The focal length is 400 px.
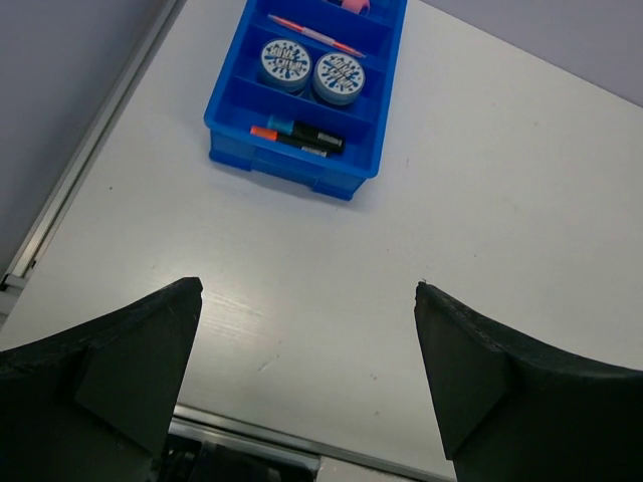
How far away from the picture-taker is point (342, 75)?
0.482 m

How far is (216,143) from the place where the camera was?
447 millimetres

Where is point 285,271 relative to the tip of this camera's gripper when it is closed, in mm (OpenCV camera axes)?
(-37, 16, 326)

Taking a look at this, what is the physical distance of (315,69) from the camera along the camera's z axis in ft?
1.569

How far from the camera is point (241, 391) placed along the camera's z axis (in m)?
0.427

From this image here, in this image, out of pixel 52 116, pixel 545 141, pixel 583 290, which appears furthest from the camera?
pixel 545 141

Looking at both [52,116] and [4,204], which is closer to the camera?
[4,204]

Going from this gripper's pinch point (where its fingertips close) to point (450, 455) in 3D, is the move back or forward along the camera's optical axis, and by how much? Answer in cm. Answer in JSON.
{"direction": "back", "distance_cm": 4.3}

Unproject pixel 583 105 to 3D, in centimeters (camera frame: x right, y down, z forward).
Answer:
(46.3, -24.6, 69.1)

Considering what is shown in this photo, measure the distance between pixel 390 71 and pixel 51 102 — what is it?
388 mm

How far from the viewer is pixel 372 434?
44.8 centimetres

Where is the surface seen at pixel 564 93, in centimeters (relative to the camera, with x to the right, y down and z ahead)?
(42.7, -26.5, 68.6)

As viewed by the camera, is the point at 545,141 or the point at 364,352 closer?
the point at 364,352

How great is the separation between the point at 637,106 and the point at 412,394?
2.279ft

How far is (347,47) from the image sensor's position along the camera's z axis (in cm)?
58.5

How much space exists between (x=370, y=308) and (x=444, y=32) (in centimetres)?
48.7

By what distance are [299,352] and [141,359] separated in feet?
1.198

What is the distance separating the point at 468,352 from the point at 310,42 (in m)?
0.579

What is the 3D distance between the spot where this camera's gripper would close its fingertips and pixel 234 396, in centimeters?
32.4

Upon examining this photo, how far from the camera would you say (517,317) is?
53.7cm

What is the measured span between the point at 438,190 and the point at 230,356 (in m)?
0.358

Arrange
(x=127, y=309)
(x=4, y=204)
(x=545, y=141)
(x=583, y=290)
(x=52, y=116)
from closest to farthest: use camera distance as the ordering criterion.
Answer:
(x=127, y=309) < (x=4, y=204) < (x=52, y=116) < (x=583, y=290) < (x=545, y=141)

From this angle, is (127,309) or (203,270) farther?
(203,270)

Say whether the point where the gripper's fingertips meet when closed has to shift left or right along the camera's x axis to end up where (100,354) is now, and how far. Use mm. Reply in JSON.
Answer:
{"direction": "left", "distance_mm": 41}

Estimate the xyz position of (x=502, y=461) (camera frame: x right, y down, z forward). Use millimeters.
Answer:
(36, 43, 77)

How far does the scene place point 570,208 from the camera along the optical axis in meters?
0.616

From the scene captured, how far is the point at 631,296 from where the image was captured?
1.959 ft
